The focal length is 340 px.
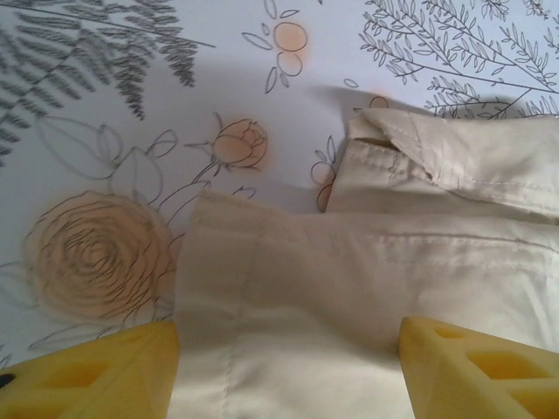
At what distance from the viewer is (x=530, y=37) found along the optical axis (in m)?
0.16

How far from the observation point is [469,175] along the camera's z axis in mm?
133

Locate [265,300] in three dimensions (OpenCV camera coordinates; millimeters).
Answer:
(-5, 28, 103)

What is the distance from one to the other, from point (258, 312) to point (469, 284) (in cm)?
7.2

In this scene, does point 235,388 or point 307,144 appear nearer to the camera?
point 235,388

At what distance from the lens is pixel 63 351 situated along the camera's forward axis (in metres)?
0.07

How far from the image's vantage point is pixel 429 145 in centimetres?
12.7

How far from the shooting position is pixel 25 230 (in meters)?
0.10

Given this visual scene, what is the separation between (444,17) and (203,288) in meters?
0.15

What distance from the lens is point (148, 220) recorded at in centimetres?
10.8

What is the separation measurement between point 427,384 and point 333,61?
0.11 m

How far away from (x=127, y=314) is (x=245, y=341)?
0.125ft

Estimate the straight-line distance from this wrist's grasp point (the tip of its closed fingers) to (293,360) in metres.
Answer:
0.02

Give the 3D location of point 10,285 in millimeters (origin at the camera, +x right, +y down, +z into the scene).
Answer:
(-78, 22, 96)

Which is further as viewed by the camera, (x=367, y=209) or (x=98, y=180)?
(x=367, y=209)

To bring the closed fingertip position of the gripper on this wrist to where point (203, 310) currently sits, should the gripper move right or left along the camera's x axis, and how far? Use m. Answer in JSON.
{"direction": "left", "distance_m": 0.025}

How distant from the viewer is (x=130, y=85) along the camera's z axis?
107 mm

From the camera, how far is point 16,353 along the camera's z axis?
3.79 inches

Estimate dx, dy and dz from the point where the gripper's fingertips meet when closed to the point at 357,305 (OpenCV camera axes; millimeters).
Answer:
(22, -5, 12)

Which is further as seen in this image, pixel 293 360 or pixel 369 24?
pixel 369 24

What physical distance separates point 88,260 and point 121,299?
1.6cm

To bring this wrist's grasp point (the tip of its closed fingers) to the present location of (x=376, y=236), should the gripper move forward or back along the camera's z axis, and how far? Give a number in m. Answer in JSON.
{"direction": "forward", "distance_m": 0.022}

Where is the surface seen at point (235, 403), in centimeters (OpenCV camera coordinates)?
(-1.5, 6.0, 10.4)

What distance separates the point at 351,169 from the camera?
126mm
